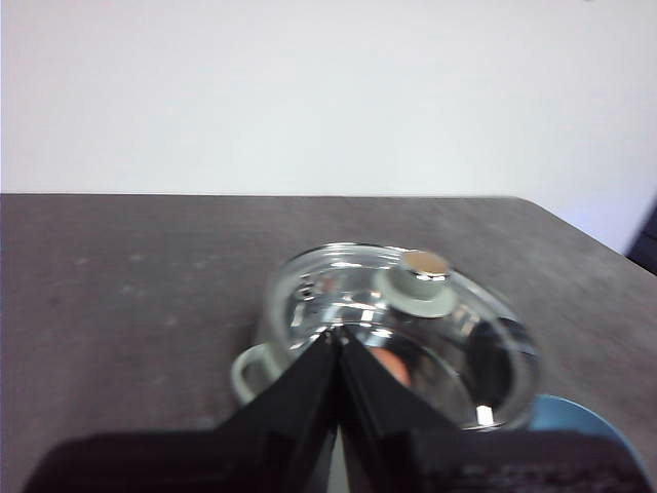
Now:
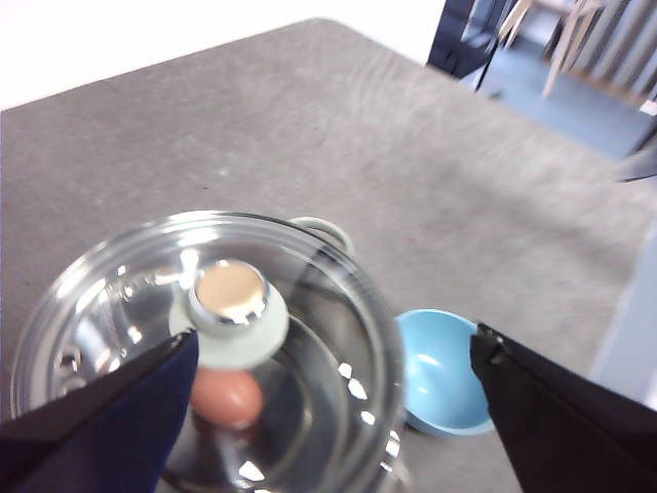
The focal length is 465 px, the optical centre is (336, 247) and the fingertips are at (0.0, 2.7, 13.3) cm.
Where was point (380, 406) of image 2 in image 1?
[518, 400]
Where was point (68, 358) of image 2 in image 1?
[305, 293]
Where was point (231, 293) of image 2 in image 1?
[424, 266]
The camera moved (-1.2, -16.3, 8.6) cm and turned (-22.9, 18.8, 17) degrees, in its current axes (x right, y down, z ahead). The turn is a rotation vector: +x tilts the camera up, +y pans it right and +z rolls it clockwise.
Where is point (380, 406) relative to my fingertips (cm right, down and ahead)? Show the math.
In image 1: (518, 400)
Lens distortion: small
Corrected for the turn = (518, 400) rotated by (22.9, -18.8, -17) degrees = (361, 174)
Shift in y = 174 - 406 = -232 px
Pixels from centre = 174 - 247 = -73 px
Depth = (focal length · move down - pixels from centre · move ahead) / shift = (465 · (-16.3) - (-73) · 8.6) / (-232) = (-7579.5 - (-627.8)) / (-232) = -6951.7 / (-232) = 30.0 cm
Right of the camera = (x - centre x) · depth / focal length = (380 - 336) · 30.0 / 465 = 2.8 cm
Down from the camera = (y - centre y) · depth / focal length = (406 - 247) · 30.0 / 465 = 10.3 cm
Offset = (right, down, depth) - fingertips = (2.8, 10.3, 30.0) - (0.0, 2.7, 13.3) = (2.8, 7.6, 16.7) cm
Is that point where the fingertips would close? no
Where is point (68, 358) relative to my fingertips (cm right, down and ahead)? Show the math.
In image 1: (305, 293)
Lens distortion: small
Corrected for the turn = (305, 293) rotated by (22.9, -18.8, -17) degrees = (125, 133)
Shift in y = 133 - 358 = -225 px
Pixels from centre = 133 - 247 = -114 px
Depth = (focal length · move down - pixels from centre · move ahead) / shift = (465 · (-16.3) - (-114) · 8.6) / (-225) = (-7579.5 - (-980.4)) / (-225) = -6599.1 / (-225) = 29.3 cm
Right of the camera = (x - centre x) · depth / focal length = (68 - 336) · 29.3 / 465 = -16.9 cm
Down from the camera = (y - centre y) · depth / focal length = (358 - 247) · 29.3 / 465 = 7.0 cm
Offset = (right, down, depth) - fingertips = (-16.9, 7.0, 29.3) - (0.0, 2.7, 13.3) = (-16.9, 4.3, 16.0) cm
Is that point where the fingertips would close? no
